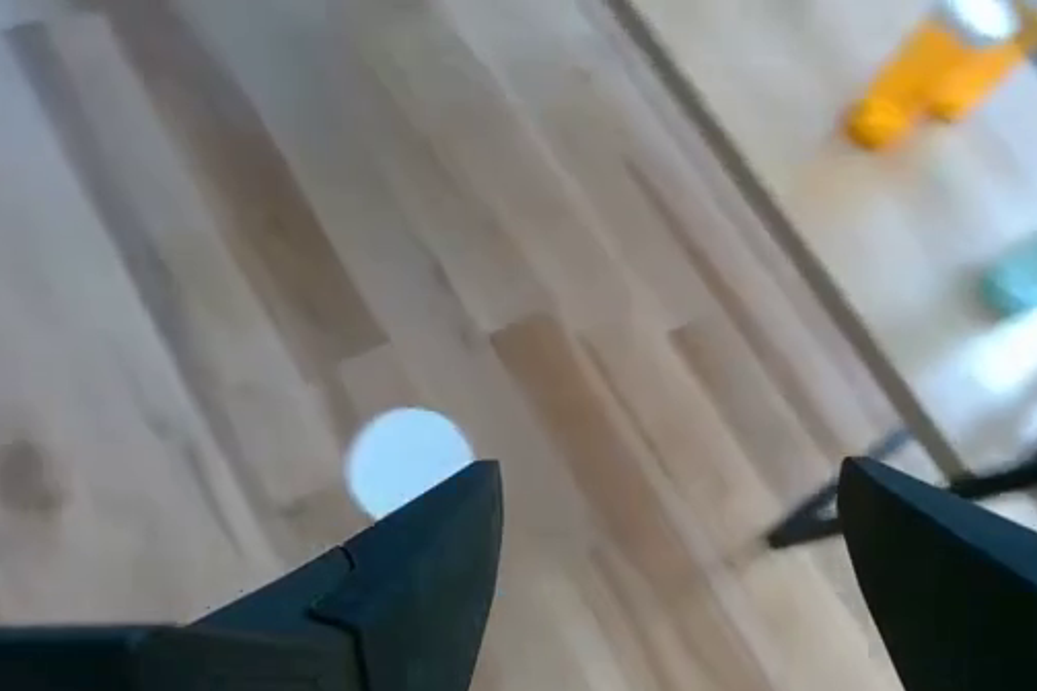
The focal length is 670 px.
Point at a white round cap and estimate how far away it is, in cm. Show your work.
Pixel: (410, 451)
Endpoints: (349, 488), (451, 422)
Span in the image = sqrt((451 - 349)^2 + (488 - 422)^2) = 121 px
Real span ≈ 4.4 cm
Distance = focal length * real span / span in the image = 670 * 4.4 / 121 = 24.4 cm
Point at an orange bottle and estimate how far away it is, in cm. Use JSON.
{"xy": [931, 52], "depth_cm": 22.9}
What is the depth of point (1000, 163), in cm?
29.5
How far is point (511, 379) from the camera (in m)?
0.343
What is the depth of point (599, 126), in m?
0.420
